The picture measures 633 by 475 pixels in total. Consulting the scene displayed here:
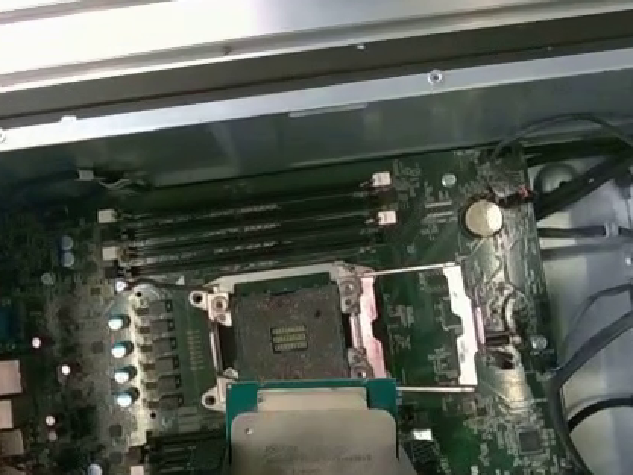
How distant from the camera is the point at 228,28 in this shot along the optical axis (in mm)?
362

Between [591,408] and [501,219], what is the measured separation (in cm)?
11.4

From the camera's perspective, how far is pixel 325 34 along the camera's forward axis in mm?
362

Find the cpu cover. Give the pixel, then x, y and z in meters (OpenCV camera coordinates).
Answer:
[447, 327], at (0.071, 0.049, 0.334)

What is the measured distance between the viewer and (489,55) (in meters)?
0.191

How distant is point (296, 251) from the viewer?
13.04 inches

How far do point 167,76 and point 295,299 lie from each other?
0.169 metres

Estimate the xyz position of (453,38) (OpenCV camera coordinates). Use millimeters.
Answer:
(42, -62, 190)

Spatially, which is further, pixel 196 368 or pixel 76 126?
pixel 196 368

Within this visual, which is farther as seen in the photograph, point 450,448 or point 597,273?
point 597,273

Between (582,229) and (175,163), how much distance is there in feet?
0.762

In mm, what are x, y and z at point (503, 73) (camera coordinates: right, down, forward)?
(58, -51, 191)

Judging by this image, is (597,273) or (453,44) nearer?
(453,44)

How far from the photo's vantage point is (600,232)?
355 millimetres

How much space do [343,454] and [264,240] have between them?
18.7 centimetres

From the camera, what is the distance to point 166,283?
32.8 centimetres

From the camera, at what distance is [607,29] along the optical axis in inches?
7.56

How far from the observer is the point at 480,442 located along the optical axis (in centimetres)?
33.0

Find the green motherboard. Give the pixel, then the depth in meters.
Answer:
(82,320), 0.324 meters
